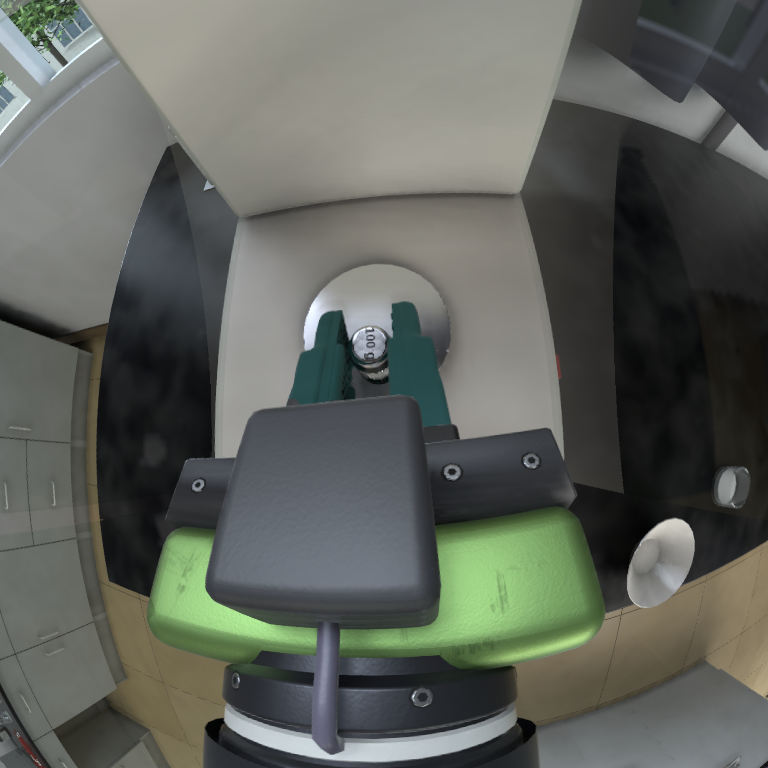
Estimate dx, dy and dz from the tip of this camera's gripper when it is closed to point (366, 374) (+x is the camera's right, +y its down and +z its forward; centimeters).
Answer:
(-0.2, 2.0, -0.3)

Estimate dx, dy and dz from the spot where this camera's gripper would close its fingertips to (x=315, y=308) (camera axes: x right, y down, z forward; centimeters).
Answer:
(-3.7, -2.3, 4.8)

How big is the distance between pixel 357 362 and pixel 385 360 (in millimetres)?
12

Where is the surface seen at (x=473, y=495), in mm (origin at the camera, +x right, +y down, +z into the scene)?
(18, 22, 64)

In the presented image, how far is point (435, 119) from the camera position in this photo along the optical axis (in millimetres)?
153

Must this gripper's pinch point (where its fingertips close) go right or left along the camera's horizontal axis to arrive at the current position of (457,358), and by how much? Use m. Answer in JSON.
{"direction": "right", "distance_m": 0.051}

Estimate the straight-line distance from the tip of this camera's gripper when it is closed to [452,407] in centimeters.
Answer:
7.5

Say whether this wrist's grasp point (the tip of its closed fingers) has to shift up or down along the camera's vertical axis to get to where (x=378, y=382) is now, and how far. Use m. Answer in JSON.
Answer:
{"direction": "down", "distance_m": 0.024}

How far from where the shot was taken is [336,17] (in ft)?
0.280

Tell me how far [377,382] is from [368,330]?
3.7cm

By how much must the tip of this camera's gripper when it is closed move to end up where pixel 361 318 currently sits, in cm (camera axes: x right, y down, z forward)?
(-0.8, -1.5, 4.4)

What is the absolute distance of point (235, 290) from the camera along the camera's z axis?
228mm

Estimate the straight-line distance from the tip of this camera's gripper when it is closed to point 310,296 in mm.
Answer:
85

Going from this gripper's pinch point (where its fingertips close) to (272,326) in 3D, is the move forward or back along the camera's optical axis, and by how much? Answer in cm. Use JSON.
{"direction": "forward", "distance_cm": 6.3}

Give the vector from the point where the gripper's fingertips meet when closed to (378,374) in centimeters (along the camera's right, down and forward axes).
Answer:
(0.3, 2.0, -0.3)

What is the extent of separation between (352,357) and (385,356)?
0.014m

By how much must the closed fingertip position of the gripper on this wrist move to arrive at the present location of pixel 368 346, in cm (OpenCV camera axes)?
(-0.1, 0.9, -1.5)

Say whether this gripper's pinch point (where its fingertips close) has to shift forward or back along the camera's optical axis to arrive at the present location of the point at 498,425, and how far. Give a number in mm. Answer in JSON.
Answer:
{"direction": "forward", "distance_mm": 39}

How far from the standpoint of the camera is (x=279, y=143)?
0.165m

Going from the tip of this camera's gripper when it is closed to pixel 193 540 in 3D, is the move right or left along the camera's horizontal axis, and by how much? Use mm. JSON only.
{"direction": "left", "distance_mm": 36}
